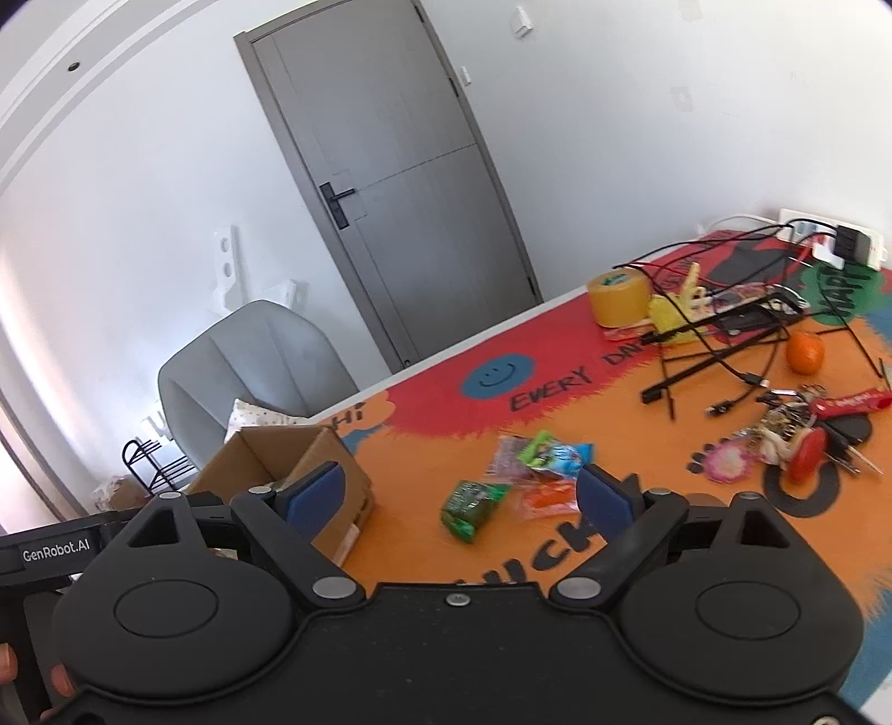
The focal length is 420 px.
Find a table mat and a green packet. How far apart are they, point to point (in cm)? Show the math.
Table mat: pixel (614, 441), depth ~ 34.4 cm
Green packet: pixel (471, 505), depth ~ 30.4 cm
Difference in the image plane ~ 13.2 cm
Depth difference = 34.4 - 30.4 = 4.0 cm
Straight-line distance = sqrt(difference in the image plane**2 + depth difference**2) = sqrt(13.2**2 + 4.0**2) = 13.8 cm
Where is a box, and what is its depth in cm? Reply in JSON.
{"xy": [356, 494], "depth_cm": 35.4}
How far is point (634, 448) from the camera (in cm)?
32.7
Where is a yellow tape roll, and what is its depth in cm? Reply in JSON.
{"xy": [619, 299], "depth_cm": 47.7}
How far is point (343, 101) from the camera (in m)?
1.59
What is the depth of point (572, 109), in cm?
98.5
